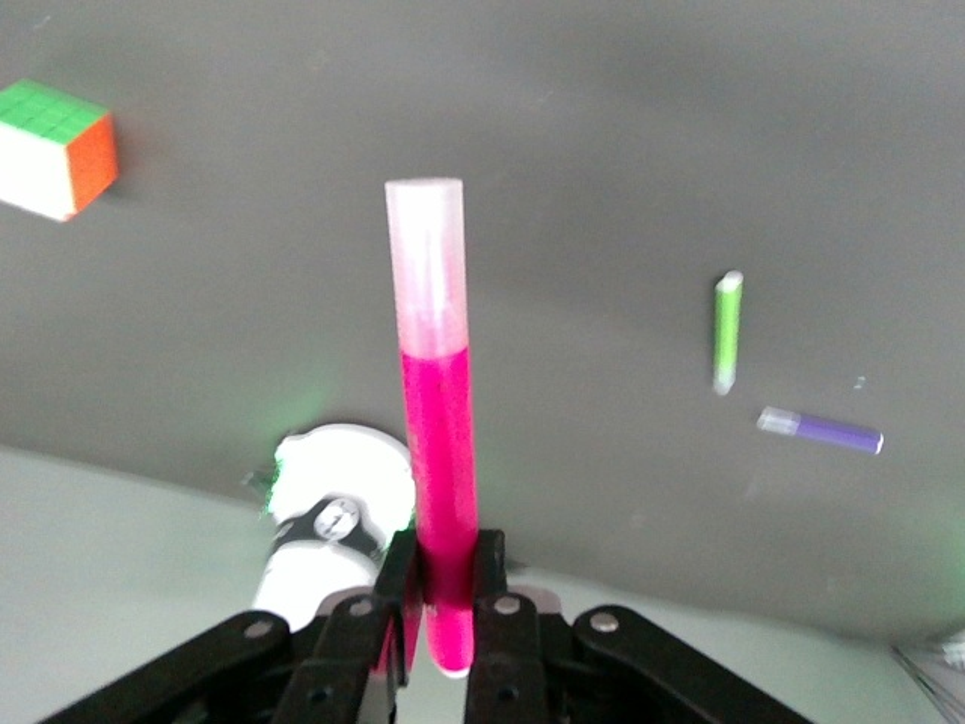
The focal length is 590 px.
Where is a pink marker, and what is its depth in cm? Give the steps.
Pixel: (433, 439)
Endpoints: (407, 429), (472, 425)
Apparent span = sqrt((472 - 407)^2 + (429 - 425)^2) = 65 px
Real span ≈ 1.6 cm
Depth = focal length * real span / apparent span = 590 * 1.6 / 65 = 14.5 cm
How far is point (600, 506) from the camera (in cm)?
75.3
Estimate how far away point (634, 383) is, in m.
0.59
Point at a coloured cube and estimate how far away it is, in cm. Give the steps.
Pixel: (55, 150)
Endpoints: (59, 91), (59, 220)
Apparent span = 220 - 91 = 129 px
Real span ≈ 9.5 cm
Depth = focal length * real span / apparent span = 590 * 9.5 / 129 = 43.4 cm
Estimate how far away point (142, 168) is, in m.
0.47
